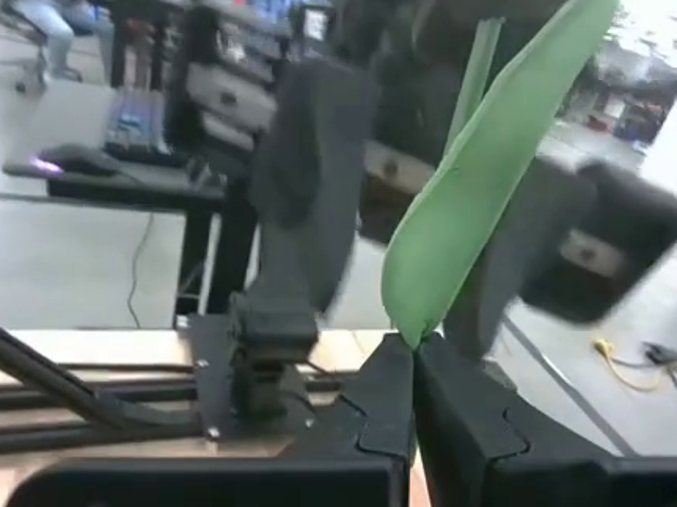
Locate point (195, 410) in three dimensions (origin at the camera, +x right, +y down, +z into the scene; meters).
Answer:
(-0.153, 0.169, 0.551)

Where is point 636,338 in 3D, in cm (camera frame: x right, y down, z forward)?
(174.3, 49.5, 287.0)

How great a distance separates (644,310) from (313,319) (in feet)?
11.234

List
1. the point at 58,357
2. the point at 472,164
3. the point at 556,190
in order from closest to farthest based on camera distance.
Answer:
the point at 472,164, the point at 556,190, the point at 58,357

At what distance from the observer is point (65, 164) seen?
2.821 feet

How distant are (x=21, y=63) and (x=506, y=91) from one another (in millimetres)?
4829

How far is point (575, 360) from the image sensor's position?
2512 mm

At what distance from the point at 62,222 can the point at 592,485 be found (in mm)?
2721

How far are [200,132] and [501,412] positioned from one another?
0.506ft

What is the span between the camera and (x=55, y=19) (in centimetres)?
332.5

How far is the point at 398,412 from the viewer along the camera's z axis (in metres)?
0.070

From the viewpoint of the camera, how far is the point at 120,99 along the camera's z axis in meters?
1.184

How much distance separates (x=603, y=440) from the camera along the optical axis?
203.9 cm

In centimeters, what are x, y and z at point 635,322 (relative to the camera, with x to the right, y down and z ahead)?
(183.8, 42.8, 304.5)

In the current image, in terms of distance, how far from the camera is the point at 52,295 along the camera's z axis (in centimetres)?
196.6

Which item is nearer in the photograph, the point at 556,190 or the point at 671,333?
the point at 556,190

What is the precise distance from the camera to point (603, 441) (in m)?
2.028

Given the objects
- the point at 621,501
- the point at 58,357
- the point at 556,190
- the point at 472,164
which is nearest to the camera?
the point at 621,501

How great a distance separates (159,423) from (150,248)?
6.697ft

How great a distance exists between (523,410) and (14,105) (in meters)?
4.177

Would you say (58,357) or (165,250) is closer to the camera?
(58,357)

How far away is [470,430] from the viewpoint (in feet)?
0.211

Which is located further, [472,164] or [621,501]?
[472,164]
